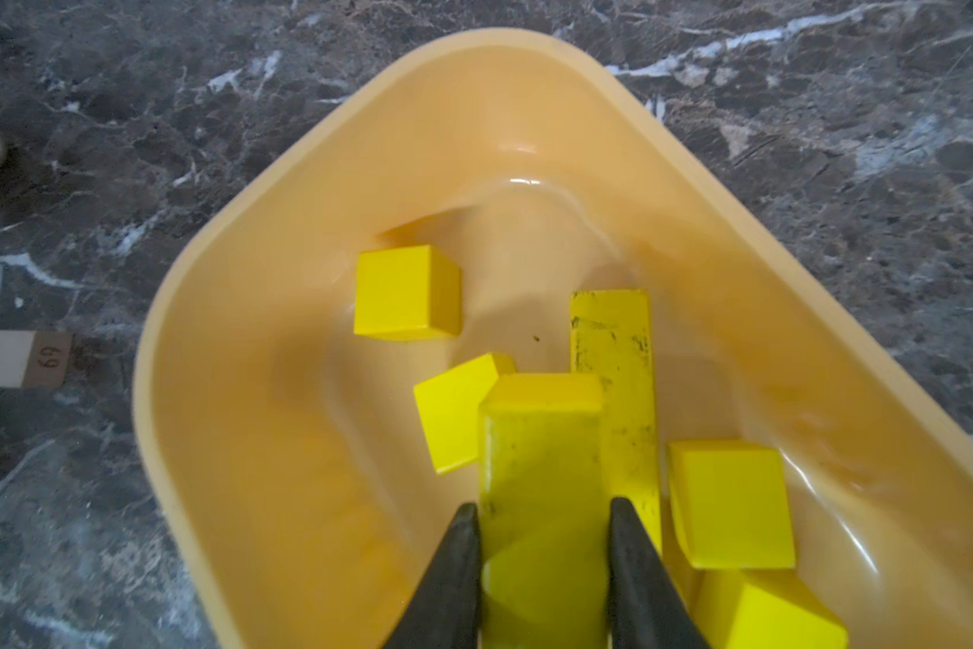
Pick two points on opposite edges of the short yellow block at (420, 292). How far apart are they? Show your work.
True size: about 3.8 cm
Opposite edges: (356, 294), (460, 291)
Size in pixels = sqrt((460 - 356)^2 + (294 - 291)^2) = 104 px
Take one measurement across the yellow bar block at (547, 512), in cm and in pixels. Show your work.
True size: about 2.7 cm
Opposite edges: (479, 512), (608, 512)
Size in pixels = 608 - 479 = 129 px
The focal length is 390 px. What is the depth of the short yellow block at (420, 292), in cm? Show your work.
Distance from the camera = focal length * true size / size in pixels = 390 * 3.8 / 104 = 14.2 cm
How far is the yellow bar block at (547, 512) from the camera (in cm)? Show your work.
Distance from the camera = focal length * true size / size in pixels = 390 * 2.7 / 129 = 8.2 cm
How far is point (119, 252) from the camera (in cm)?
20.3
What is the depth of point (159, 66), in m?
0.22
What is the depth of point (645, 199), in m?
0.13
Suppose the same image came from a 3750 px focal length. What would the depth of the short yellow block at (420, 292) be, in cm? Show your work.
Distance from the camera = focal length * true size / size in pixels = 3750 * 3.8 / 104 = 137.0 cm
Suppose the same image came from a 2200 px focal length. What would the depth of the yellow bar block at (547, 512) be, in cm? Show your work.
Distance from the camera = focal length * true size / size in pixels = 2200 * 2.7 / 129 = 46.0 cm
